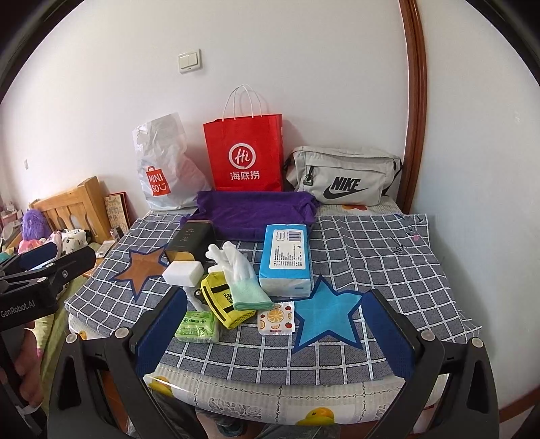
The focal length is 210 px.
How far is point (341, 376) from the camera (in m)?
0.242
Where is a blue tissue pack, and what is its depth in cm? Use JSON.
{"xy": [285, 260], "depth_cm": 37.7}
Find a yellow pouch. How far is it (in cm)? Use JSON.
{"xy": [224, 301], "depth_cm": 34.2}
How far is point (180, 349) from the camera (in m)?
0.283
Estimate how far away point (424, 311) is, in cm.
30.0
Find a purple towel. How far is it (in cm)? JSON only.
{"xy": [257, 211], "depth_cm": 62.5}
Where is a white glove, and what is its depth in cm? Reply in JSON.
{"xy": [236, 267], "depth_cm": 37.2}
